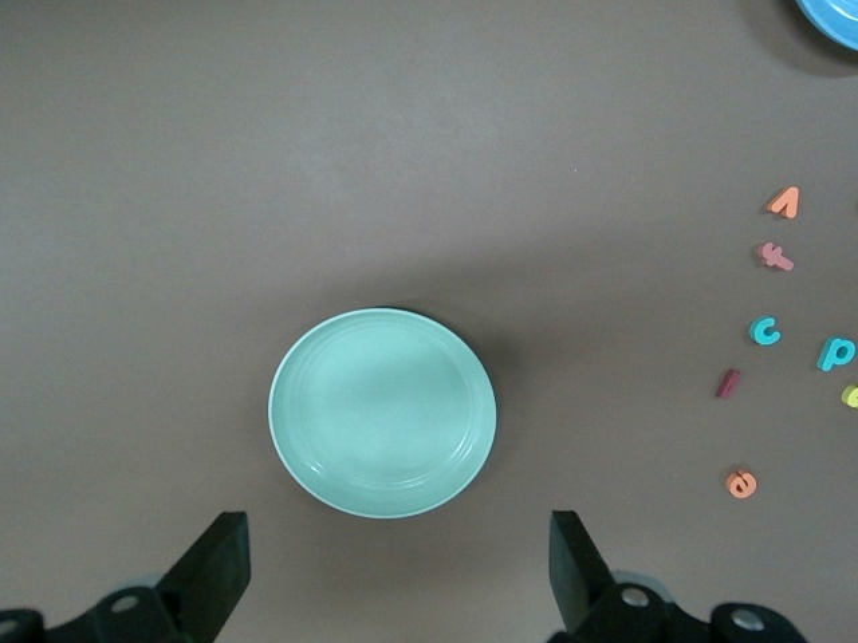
Input: What is the separation between the fingertips and the blue plate seen at x=382, y=414 (cm)? Leave out the unit.
Output: 31.0
